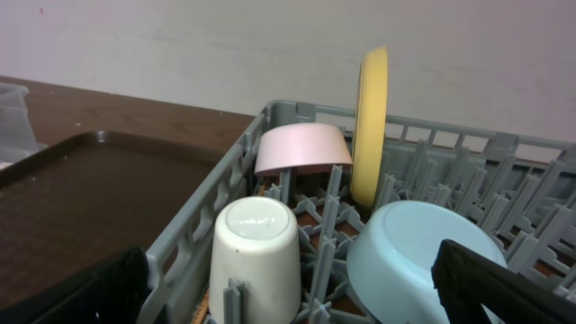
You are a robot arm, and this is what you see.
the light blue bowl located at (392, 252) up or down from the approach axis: Down
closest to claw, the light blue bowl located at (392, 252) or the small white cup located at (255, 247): The small white cup
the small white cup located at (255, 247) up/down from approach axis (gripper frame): Down by 5.5 cm
